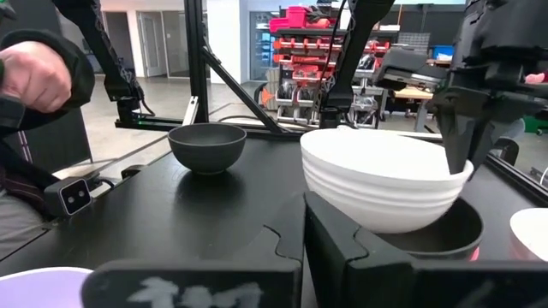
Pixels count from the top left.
object width the black bowl seen at <208, 155>:
12.4 cm
distance camera to the black bowl seen at <208, 155>:
47.4 cm
